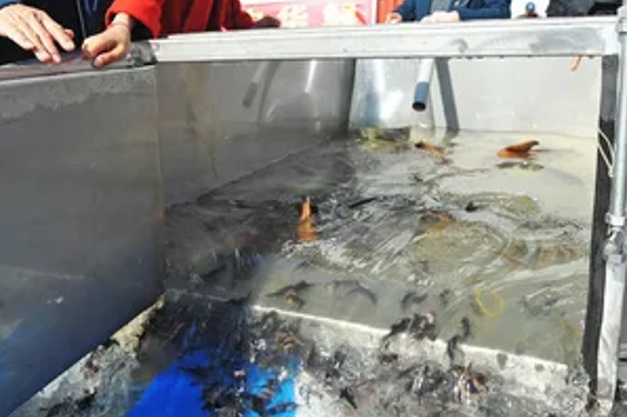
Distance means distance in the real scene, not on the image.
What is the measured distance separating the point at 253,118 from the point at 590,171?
1723 millimetres

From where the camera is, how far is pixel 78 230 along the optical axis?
177 centimetres

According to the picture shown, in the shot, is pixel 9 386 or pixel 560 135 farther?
pixel 560 135

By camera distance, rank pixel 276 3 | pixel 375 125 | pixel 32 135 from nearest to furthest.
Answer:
pixel 32 135 < pixel 375 125 < pixel 276 3

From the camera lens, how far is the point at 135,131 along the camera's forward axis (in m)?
1.98

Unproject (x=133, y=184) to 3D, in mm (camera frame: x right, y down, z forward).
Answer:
(-569, -77, 2005)

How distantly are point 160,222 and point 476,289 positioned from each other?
41.1 inches

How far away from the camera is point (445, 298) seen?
207 centimetres

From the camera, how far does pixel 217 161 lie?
292 centimetres

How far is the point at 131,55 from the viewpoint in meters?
1.92

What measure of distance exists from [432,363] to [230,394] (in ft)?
1.88

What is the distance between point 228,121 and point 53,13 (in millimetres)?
1050

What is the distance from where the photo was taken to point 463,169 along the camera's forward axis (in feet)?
11.7

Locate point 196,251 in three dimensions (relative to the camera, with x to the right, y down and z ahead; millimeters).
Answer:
(-423, 151, 2330)

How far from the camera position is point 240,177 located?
126 inches

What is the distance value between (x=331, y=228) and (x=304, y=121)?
1.41 m

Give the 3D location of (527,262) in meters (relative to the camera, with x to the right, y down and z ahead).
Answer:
(0.72, 0.17, 2.33)

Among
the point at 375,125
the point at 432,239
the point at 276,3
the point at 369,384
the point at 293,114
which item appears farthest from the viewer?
the point at 276,3

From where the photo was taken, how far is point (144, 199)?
2071 millimetres

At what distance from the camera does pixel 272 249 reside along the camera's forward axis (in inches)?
95.3

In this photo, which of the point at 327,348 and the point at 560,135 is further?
the point at 560,135

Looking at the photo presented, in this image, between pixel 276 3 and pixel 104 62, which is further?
pixel 276 3

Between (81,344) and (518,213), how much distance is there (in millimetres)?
1851
